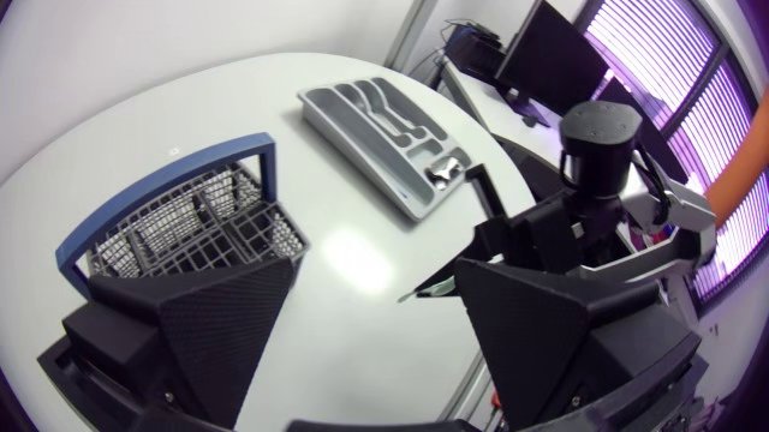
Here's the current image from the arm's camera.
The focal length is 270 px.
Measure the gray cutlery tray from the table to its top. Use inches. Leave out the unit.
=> 2.2
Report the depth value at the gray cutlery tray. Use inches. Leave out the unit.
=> 21.4
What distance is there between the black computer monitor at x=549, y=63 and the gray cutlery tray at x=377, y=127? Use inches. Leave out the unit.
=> 39.7
